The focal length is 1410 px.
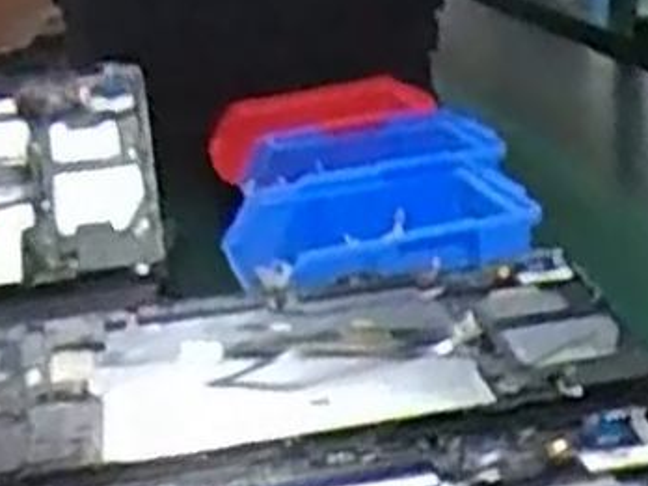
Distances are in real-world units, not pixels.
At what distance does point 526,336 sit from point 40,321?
0.665ft

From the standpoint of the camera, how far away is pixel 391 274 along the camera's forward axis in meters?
0.598

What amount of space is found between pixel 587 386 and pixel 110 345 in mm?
195

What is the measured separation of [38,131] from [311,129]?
0.631 ft

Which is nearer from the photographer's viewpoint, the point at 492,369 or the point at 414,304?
the point at 492,369

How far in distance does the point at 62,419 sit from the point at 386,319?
0.456ft

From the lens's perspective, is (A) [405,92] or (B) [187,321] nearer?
(B) [187,321]

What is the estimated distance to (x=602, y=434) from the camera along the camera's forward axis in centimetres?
39.6

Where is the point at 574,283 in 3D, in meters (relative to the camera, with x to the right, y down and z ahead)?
(0.104, 0.017, 0.580)

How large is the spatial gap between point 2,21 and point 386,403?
0.269 m

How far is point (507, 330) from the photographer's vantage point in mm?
533

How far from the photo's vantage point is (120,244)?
71.4 centimetres

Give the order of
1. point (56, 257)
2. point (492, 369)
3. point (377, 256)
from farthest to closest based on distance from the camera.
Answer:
point (56, 257), point (377, 256), point (492, 369)

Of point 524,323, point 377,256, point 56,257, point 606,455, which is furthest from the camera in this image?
point 56,257

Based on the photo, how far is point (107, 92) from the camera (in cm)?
77.2

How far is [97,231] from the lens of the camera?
2.351 feet

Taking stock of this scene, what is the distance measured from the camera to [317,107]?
89.6cm

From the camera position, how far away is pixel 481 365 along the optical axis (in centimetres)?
49.8

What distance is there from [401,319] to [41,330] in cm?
14.5

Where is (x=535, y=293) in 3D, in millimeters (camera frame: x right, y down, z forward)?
(86, 21, 573)

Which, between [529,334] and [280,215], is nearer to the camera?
[529,334]

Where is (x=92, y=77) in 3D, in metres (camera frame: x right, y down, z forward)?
(-0.124, -0.089, 0.772)

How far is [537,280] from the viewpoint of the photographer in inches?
22.97
